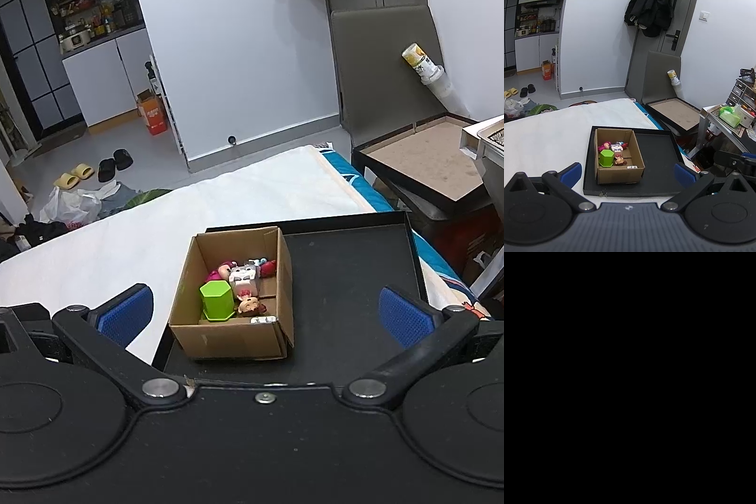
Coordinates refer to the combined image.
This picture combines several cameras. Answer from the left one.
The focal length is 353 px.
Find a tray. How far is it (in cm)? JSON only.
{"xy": [349, 273], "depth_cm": 60.6}
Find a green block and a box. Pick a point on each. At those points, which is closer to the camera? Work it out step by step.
Green block: pixel (216, 300), depth ~ 54.5 cm
Box: pixel (229, 339), depth ~ 45.8 cm
Comparison: 45.8 < 54.5
Answer: box
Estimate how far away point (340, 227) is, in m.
0.694
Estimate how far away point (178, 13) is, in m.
1.489
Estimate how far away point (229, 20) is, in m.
1.580
